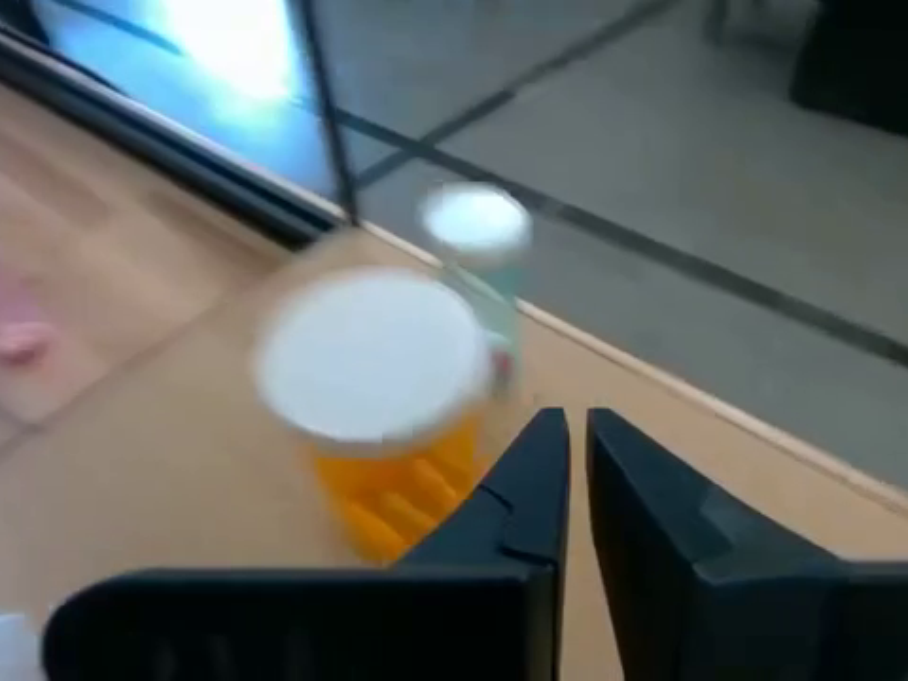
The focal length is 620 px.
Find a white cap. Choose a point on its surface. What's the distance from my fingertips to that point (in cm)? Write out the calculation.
Where the fingertips would meet: pixel (591, 446), depth: about 10.9 cm
White cap: pixel (371, 358), depth: about 12.3 cm
Forward = object depth - fingertip depth = 12.3 - 10.9 = 1.4 cm
Right of the fingertips: about -4.2 cm
Down from the fingertips: about -1.5 cm
Total distance = sqrt(forward^2 + right^2 + down^2) = sqrt(1.4^2 + (-4.2)^2 + (-1.5)^2) = 4.7 cm
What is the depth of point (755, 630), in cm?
4.7
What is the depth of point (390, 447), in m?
0.117
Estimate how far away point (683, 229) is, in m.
1.736
